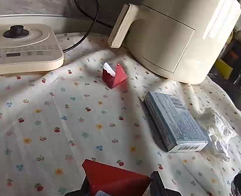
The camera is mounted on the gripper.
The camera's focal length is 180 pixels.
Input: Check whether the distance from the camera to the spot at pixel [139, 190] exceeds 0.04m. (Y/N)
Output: Y
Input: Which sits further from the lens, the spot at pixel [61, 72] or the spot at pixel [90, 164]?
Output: spot at pixel [61, 72]
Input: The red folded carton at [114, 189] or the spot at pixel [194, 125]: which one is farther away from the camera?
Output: spot at pixel [194, 125]
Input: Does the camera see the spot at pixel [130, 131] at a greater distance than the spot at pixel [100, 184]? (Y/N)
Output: Y
